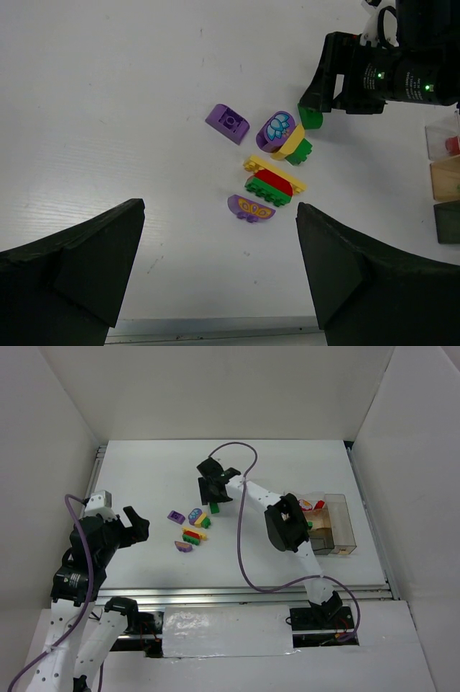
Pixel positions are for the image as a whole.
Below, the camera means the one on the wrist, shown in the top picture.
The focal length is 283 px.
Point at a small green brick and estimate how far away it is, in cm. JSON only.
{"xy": [301, 152], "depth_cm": 42.7}
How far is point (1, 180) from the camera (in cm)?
32.7
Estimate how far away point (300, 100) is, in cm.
44.4
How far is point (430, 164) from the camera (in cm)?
54.9
